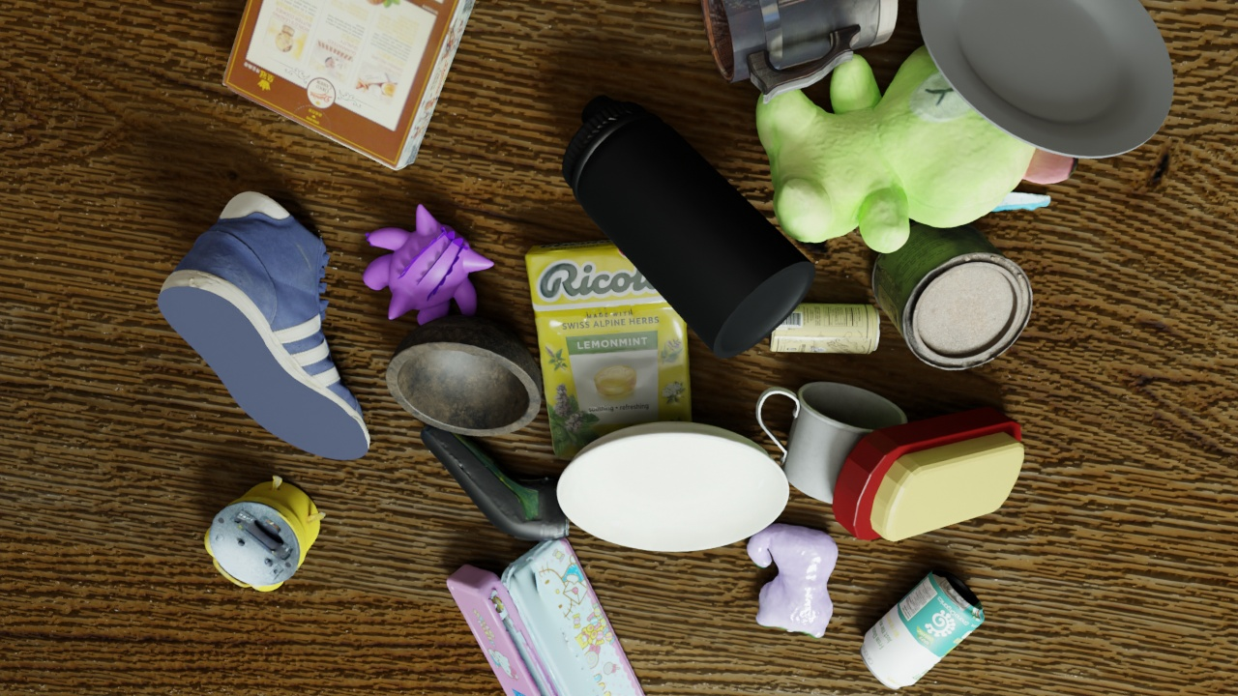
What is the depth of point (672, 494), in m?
0.694
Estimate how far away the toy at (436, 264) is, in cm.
69.3
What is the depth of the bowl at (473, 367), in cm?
70.6
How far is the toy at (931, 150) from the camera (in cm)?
60.5
